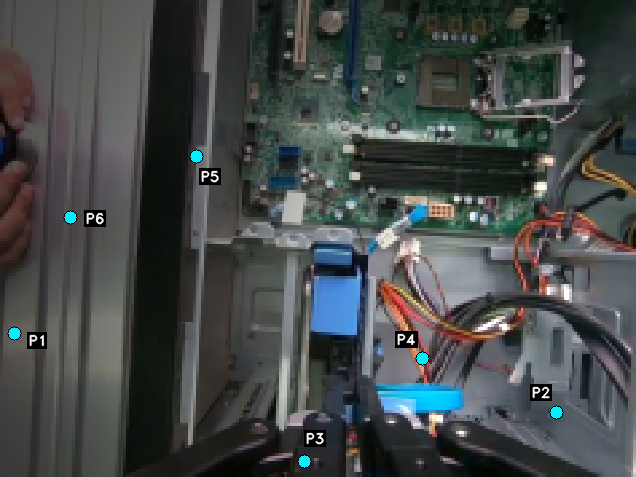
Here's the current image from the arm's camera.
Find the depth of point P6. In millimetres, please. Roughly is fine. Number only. 344
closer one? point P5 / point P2 point P5
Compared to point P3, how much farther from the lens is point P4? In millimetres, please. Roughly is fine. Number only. 175
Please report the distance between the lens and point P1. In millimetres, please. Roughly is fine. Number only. 345
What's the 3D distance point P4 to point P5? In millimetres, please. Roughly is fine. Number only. 194
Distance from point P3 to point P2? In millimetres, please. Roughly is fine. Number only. 271
